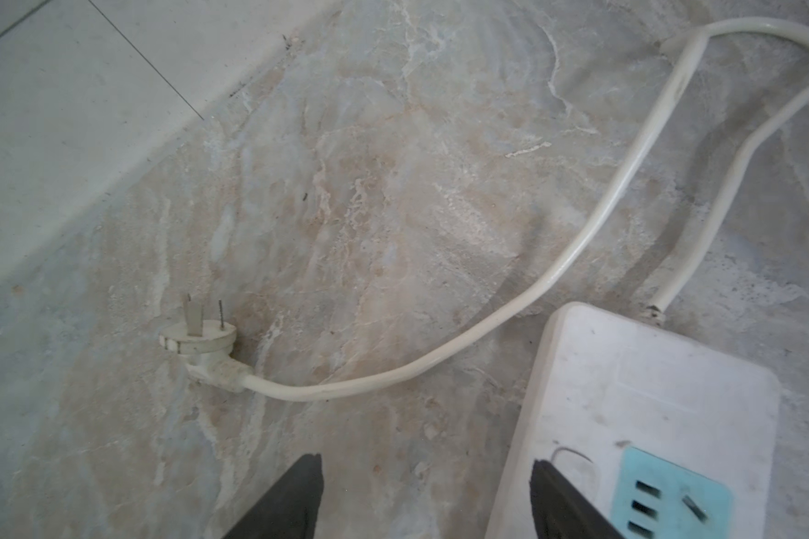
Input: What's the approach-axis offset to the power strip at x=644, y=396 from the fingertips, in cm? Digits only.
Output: 2.4
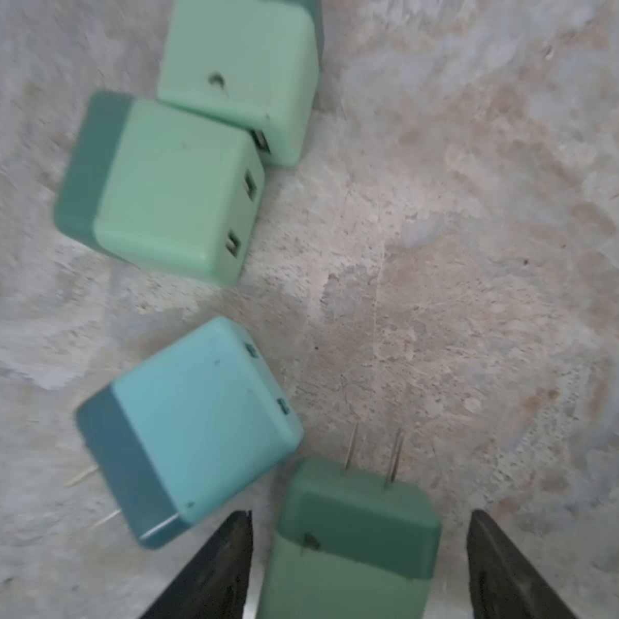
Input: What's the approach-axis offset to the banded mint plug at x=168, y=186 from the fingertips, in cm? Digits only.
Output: 3.8
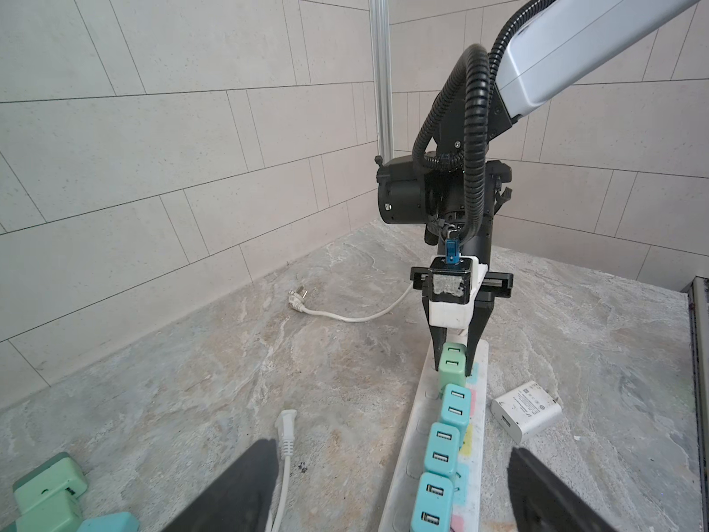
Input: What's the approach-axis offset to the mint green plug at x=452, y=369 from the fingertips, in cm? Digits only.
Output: 17.0
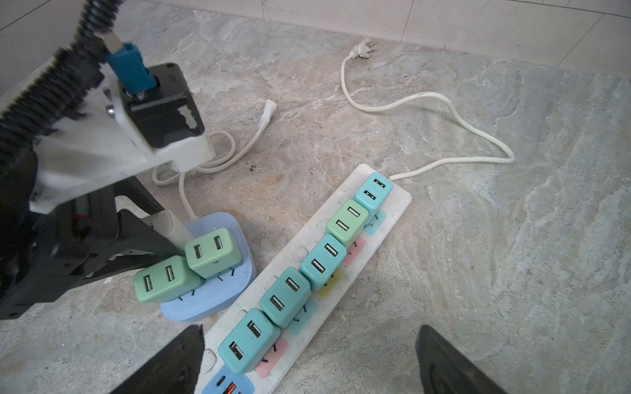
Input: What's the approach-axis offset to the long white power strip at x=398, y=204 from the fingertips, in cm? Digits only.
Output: 18.2
